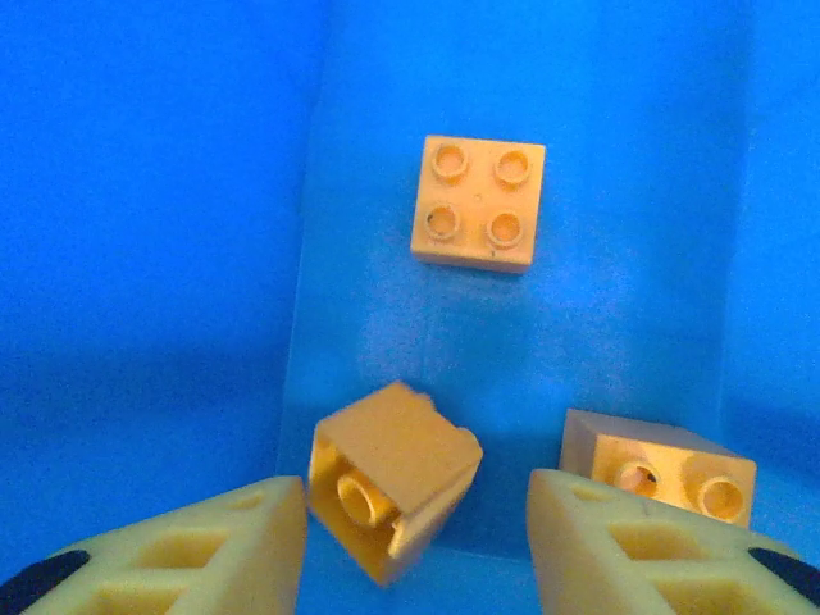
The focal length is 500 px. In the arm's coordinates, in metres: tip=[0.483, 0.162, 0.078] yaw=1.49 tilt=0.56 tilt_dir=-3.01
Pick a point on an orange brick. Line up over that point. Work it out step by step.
Orange brick: pixel (479, 186)
Spot straight below the gripper: (429, 472)
Offset right in the image ≈ 0.014 m
Offset up in the image ≈ 0.070 m
Image right, in the arm's axes = (cos(yaw), sin(yaw)) = (cos(1.49), sin(1.49)) = (0.081, 0.997)
Image up, in the arm's axes = (-sin(yaw), cos(yaw)) = (-0.997, 0.081)
Move = offset right × image right + offset up × image up = 0.014 × (0.081, 0.997) + 0.070 × (-0.997, 0.081) = (-0.069, 0.020) m
Goal = tip + move = (0.483, 0.162) + (-0.069, 0.020) = (0.414, 0.182) m
Distance to move = √((-0.069)² + 0.020²) = 0.072 m
Already lined up (within 0.02 m)? 0.072 ≥ 0.02, so no
